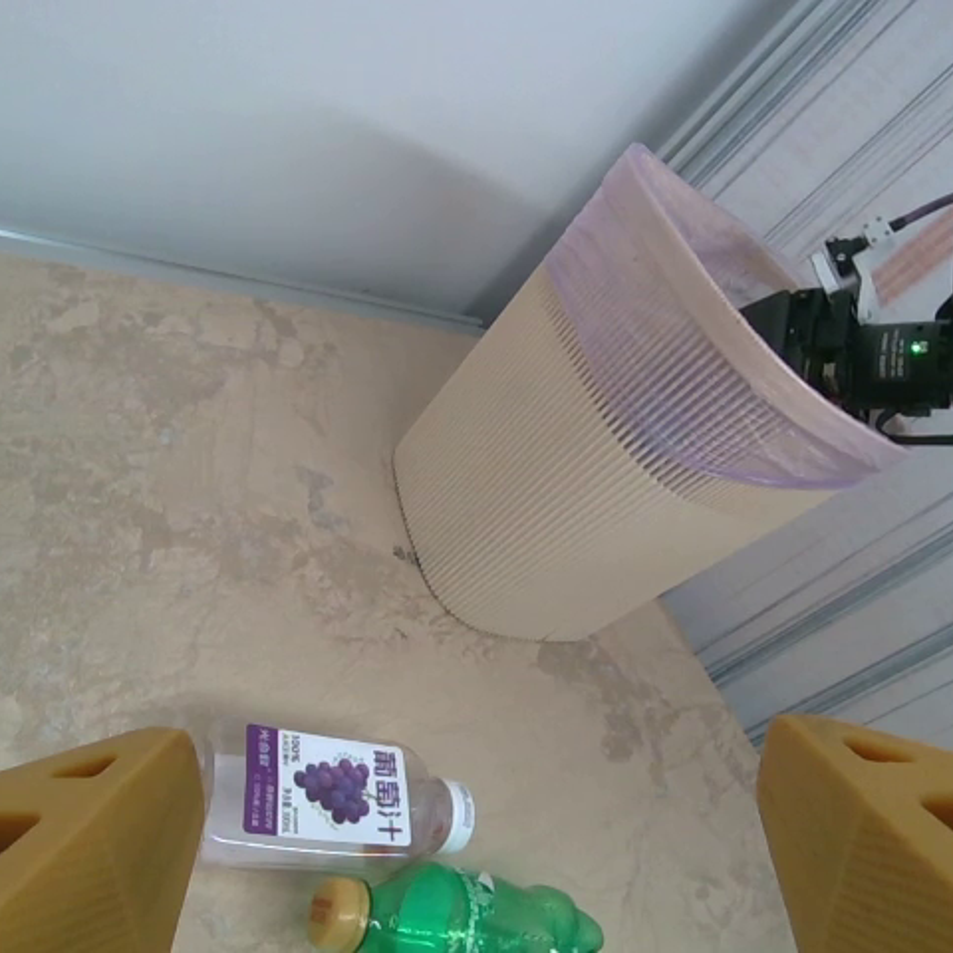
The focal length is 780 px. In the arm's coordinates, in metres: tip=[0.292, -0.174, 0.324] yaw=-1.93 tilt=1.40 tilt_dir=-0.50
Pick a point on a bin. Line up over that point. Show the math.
Bin: at (596, 497)
Going straight down, the gripper lands: below the image
Error right in the image ≈ 0.203 m
Error up in the image ≈ 0.320 m
Image right, in the arm's axes = (cos(yaw), sin(yaw)) = (cos(-1.93), sin(-1.93)) = (-0.352, -0.936)
Image up, in the arm's axes = (-sin(yaw), cos(yaw)) = (0.936, -0.352)
Move = error right * image right + error up * image up = 0.203 * (-0.352, -0.936) + 0.320 * (0.936, -0.352) = (0.228, -0.303) m
Target = tip + move = (0.292, -0.174) + (0.228, -0.303) = (0.520, -0.477) m
Distance to move = sqrt(0.228^2 + (-0.303)^2) = 0.379 m
Lined up before moving (within 0.02 m)? 0.379 >= 0.02, so no
